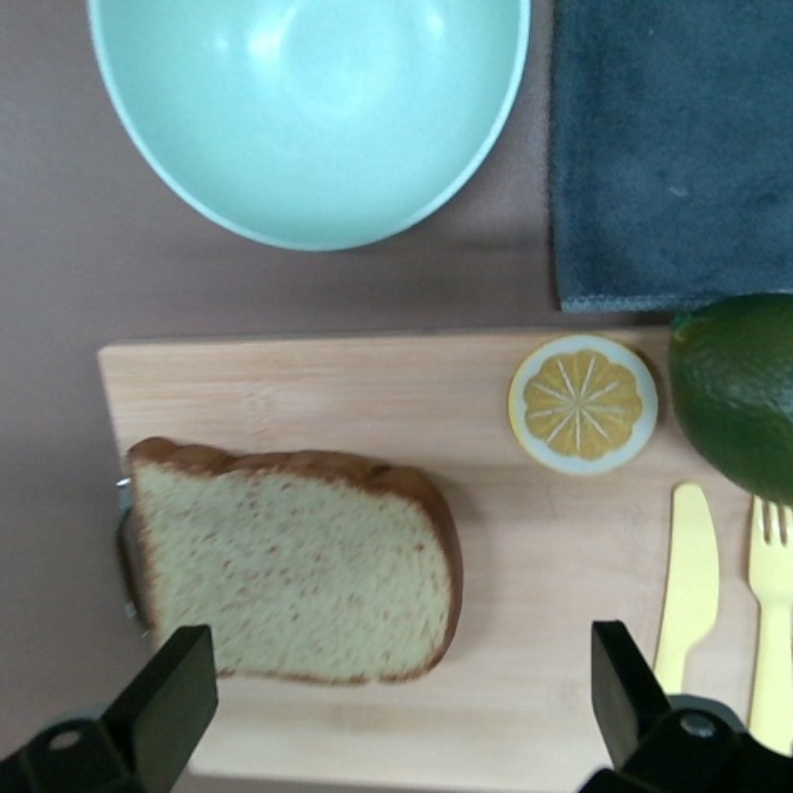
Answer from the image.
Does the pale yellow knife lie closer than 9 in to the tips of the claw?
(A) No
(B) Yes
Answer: B
